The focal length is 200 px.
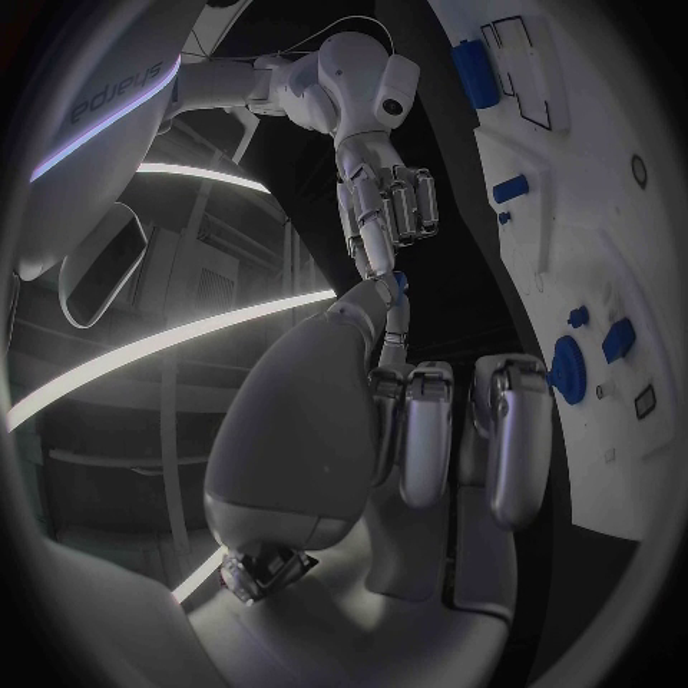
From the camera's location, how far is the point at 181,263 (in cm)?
176.5

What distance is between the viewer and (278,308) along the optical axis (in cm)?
183.0

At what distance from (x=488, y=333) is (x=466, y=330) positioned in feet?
0.366

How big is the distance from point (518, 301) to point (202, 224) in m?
3.050

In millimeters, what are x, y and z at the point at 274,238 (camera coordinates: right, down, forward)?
(-1052, -1234, 2544)

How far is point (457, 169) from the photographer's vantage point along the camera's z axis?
36.0cm

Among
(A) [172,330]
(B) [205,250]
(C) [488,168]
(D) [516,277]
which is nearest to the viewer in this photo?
(C) [488,168]

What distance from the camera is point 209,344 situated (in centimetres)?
218.7

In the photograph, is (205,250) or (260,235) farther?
(260,235)

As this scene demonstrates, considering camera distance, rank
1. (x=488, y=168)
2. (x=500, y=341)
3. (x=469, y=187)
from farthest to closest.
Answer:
(x=500, y=341), (x=469, y=187), (x=488, y=168)

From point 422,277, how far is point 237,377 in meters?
2.517

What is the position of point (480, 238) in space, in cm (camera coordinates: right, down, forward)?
(33.8, -21.4, 39.1)

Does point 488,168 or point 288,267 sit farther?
point 288,267

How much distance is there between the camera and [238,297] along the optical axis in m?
2.306

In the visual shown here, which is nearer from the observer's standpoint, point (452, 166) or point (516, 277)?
point (516, 277)

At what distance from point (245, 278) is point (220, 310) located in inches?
19.15

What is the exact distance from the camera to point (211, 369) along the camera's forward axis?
217.4cm

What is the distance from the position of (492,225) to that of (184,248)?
2.839 m

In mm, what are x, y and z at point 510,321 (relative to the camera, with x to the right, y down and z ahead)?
(757, -85, 701)

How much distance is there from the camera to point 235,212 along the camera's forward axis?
7.258ft

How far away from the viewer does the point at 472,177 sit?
299 millimetres

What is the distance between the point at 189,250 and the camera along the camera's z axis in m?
1.838
